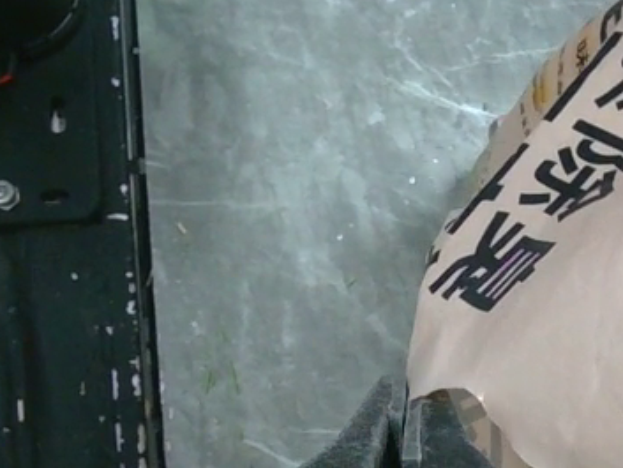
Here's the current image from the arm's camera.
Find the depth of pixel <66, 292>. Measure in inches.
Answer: About 13.1 inches.
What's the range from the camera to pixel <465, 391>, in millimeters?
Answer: About 125 millimeters.
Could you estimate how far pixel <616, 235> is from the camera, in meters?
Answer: About 0.124 meters.
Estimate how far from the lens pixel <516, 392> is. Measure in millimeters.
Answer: About 119 millimeters.
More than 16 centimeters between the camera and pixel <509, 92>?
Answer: Yes.
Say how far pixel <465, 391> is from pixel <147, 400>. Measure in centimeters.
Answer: About 22.5 centimeters.
